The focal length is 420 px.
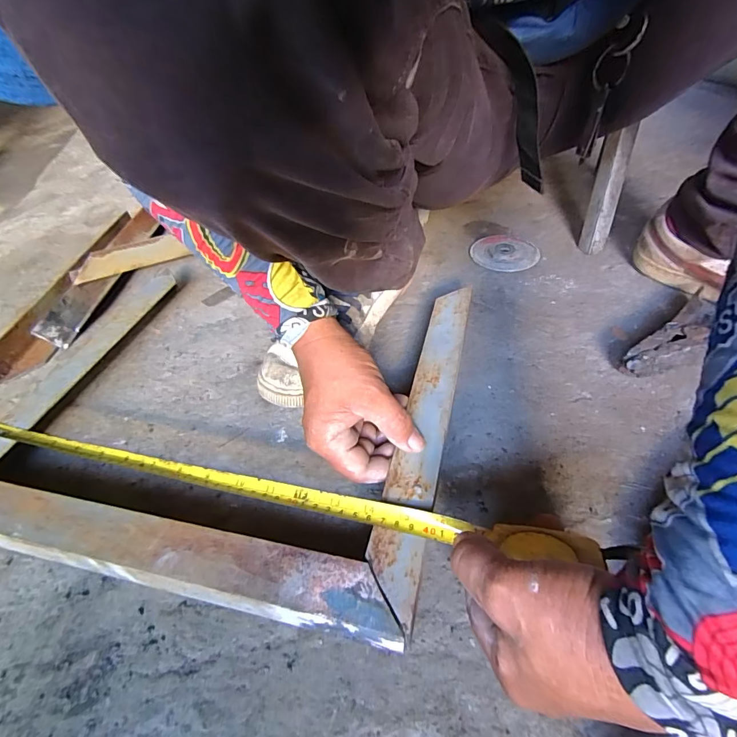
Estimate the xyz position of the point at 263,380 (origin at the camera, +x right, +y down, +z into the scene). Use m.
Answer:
(-0.103, 0.011, 0.408)

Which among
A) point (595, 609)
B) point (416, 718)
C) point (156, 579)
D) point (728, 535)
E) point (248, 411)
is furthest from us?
point (248, 411)

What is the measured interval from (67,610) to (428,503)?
27.0 cm

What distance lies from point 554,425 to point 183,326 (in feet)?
1.468

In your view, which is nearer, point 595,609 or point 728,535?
point 728,535

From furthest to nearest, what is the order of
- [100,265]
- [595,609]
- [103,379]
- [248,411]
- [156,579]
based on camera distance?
[100,265], [103,379], [248,411], [156,579], [595,609]

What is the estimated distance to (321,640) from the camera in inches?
10.75

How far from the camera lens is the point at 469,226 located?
0.672 metres

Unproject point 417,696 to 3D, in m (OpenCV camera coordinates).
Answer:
(0.029, 0.195, 0.249)

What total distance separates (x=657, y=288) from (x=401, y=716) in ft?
1.750

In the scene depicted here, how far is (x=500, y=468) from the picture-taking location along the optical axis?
35.4 cm

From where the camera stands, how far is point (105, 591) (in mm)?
307

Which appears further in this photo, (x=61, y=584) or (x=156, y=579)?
(x=61, y=584)

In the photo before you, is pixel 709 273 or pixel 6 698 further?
pixel 709 273

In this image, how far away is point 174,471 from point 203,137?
274mm

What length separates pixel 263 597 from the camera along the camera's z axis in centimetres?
25.8

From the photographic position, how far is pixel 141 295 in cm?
52.1

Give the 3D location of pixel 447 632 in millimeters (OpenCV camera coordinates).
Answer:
(51, 171, 271)

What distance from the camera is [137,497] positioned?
35.9cm

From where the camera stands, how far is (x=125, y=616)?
0.963 ft

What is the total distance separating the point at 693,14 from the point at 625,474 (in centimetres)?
34.2

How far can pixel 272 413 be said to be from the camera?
421 millimetres

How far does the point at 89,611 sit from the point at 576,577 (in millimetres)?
322
